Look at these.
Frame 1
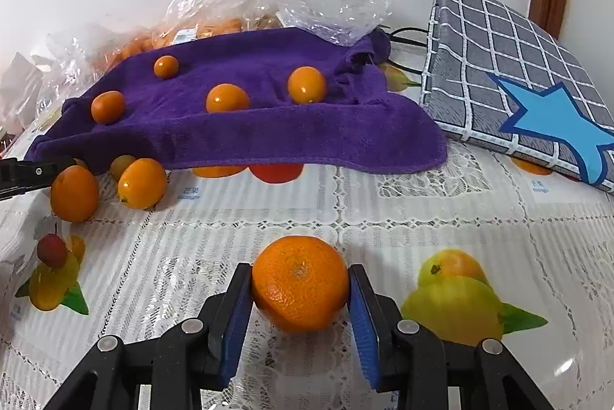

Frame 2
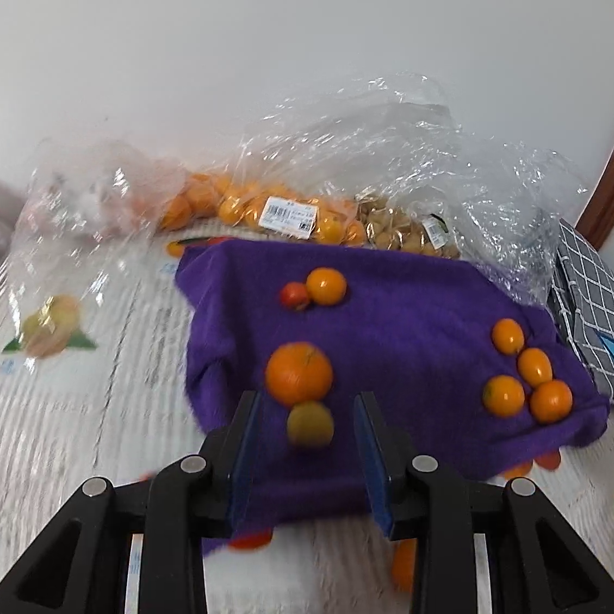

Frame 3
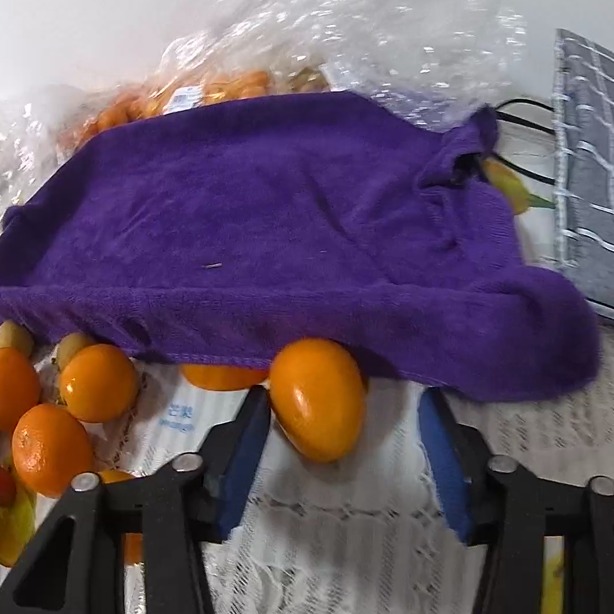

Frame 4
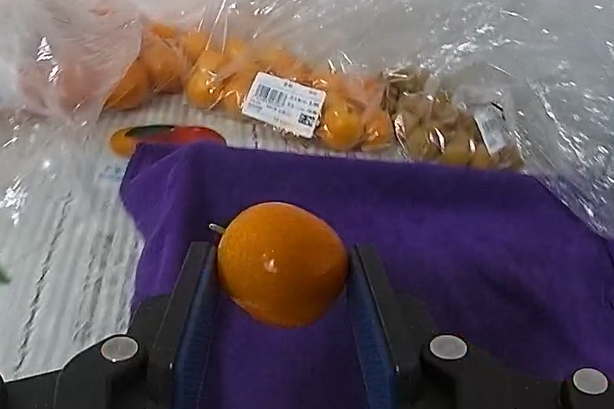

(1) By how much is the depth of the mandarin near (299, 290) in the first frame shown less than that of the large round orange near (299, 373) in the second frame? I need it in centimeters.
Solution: 9.5
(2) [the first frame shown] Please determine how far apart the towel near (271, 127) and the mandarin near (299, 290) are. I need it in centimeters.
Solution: 11.1
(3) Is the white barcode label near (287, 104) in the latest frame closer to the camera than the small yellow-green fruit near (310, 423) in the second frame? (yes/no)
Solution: no
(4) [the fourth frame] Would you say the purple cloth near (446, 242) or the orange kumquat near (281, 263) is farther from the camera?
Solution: purple cloth
